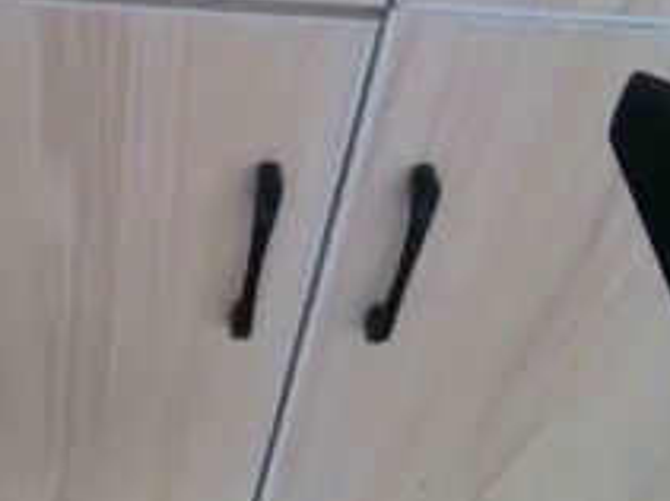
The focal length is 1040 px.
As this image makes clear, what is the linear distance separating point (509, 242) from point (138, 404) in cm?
28.7

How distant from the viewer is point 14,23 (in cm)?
43.3

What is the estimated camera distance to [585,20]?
1.582ft

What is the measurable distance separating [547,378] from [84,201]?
1.179ft

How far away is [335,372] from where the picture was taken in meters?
0.713

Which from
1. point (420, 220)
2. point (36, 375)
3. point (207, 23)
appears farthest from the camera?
point (36, 375)

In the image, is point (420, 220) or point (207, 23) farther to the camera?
point (420, 220)

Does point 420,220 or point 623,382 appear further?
point 623,382

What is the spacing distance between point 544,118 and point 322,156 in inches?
4.27

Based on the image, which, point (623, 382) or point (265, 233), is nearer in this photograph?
point (265, 233)

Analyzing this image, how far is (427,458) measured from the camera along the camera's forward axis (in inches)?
32.73

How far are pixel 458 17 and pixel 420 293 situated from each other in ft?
0.715

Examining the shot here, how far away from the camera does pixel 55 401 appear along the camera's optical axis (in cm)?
72.2

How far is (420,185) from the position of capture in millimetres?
542

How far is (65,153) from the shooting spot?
1.665 feet

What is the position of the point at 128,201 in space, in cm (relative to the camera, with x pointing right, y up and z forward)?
(-11.0, 2.5, 54.4)

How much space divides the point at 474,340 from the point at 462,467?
189mm

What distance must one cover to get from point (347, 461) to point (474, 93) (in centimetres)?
40.0

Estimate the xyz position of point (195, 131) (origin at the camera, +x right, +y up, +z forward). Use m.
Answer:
(-0.069, 0.058, 0.504)

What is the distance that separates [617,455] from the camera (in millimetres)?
846

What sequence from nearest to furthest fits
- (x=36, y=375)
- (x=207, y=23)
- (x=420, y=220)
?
1. (x=207, y=23)
2. (x=420, y=220)
3. (x=36, y=375)

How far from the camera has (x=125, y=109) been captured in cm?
48.5

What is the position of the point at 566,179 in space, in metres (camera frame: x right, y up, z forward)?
(0.117, 0.038, 0.573)
